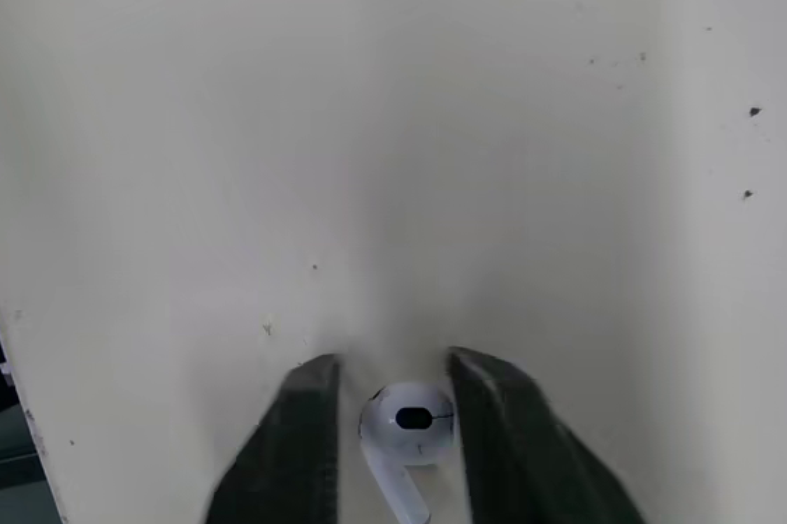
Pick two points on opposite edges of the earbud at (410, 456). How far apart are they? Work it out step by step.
Actual size ≈ 1.5 cm
Edges: (364, 456), (441, 456)
Size in the image = 441 - 364 = 77 px
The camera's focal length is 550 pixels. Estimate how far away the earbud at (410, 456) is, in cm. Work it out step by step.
Depth = focal length * actual size / size in the image = 550 * 1.5 / 77 = 10.7 cm
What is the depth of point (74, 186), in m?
0.104
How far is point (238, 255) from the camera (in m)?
0.104
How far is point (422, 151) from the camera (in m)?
0.098
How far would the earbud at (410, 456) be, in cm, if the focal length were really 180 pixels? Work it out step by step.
Depth = focal length * actual size / size in the image = 180 * 1.5 / 77 = 3.5 cm
